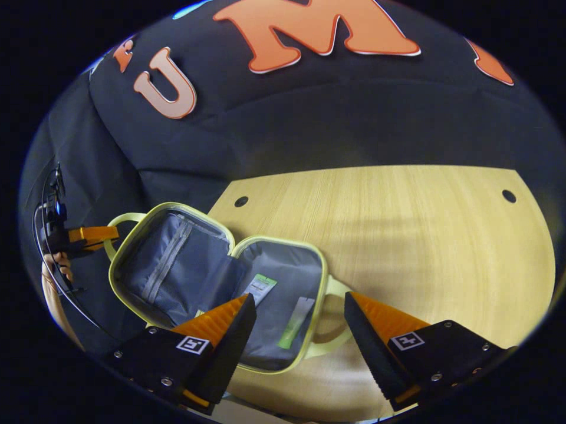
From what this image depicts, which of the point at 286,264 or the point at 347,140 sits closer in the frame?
the point at 286,264

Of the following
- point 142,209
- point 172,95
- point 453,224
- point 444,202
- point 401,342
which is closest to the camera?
point 401,342

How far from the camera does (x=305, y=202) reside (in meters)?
0.512

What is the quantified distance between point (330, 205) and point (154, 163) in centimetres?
68.6

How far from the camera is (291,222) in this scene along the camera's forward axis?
480 mm

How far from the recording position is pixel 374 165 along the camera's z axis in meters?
0.487

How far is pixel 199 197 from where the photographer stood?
2.506 feet

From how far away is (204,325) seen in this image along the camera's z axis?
94 mm

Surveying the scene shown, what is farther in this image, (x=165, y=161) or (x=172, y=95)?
(x=165, y=161)

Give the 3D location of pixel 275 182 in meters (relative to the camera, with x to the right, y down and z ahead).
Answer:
(-0.027, -0.114, 0.634)

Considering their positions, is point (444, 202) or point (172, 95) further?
point (172, 95)

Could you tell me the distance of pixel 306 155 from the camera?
527 mm

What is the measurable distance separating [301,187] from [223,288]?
38.2 centimetres

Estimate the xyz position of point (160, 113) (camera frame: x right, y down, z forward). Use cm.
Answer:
(-40.4, -36.3, 43.4)

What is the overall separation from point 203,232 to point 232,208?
0.234m

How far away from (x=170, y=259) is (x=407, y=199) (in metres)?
0.564

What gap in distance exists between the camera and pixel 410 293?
0.246 meters

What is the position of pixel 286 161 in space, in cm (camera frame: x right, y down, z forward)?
(1.1, -17.8, 57.2)

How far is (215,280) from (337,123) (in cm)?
48.1

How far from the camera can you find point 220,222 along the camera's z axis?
606 mm

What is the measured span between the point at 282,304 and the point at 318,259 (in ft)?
0.400

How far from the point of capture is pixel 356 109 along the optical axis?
0.345m

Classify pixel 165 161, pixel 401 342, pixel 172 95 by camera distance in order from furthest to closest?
pixel 165 161 → pixel 172 95 → pixel 401 342
